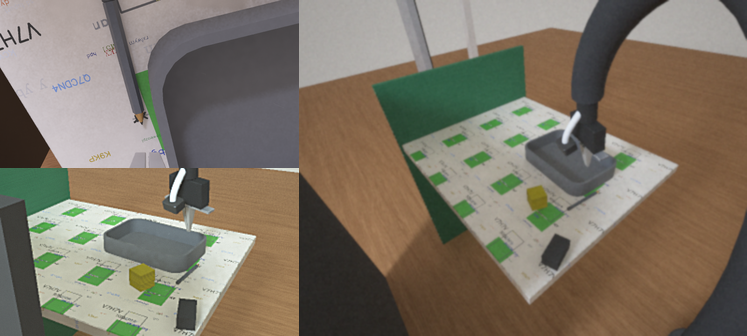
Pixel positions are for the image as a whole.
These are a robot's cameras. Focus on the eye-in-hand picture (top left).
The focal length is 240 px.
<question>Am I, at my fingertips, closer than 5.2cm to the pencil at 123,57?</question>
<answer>nope</answer>
